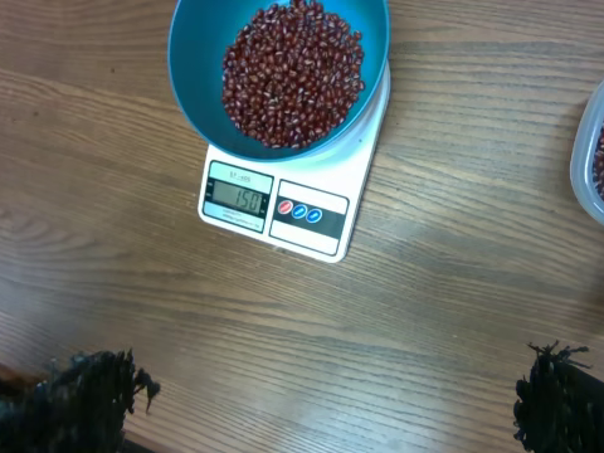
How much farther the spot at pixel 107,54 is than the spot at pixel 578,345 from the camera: 139 mm.
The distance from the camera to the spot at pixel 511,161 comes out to 330 mm.
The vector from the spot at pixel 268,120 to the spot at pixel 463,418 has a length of 309 mm.
